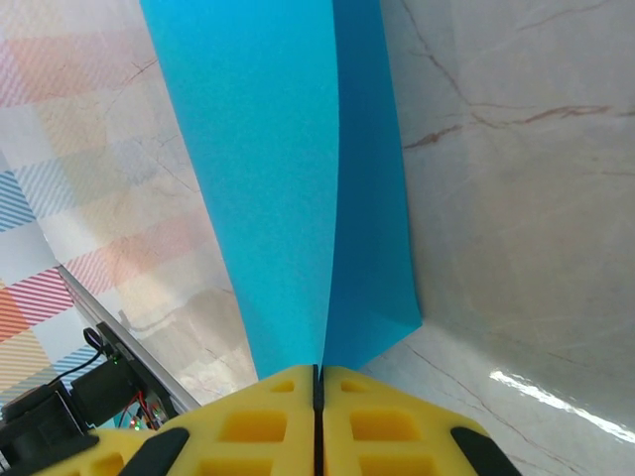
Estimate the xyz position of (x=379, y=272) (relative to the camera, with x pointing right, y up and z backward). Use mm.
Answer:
(16, -8, -94)

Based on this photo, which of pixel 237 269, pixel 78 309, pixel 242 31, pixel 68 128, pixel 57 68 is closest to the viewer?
pixel 242 31

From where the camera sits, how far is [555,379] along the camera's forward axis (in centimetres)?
8.1

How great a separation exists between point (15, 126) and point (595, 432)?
50.2cm

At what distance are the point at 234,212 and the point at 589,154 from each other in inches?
4.28

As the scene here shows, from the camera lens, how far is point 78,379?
44.5 centimetres

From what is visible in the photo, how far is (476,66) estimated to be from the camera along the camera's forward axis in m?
0.066

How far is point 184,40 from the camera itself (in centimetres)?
12.0

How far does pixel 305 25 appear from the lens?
0.267 ft

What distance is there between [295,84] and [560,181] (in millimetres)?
59

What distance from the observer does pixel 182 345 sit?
0.286 m

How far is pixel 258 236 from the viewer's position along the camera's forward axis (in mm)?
135

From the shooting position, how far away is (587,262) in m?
0.067

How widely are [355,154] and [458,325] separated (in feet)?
0.156

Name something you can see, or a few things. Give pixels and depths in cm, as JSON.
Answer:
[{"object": "marble-patterned table", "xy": [516, 150], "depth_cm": 6.8}]

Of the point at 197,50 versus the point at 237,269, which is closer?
the point at 197,50

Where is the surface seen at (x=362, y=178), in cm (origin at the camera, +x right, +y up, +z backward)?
(1.1, 1.4, -8.6)
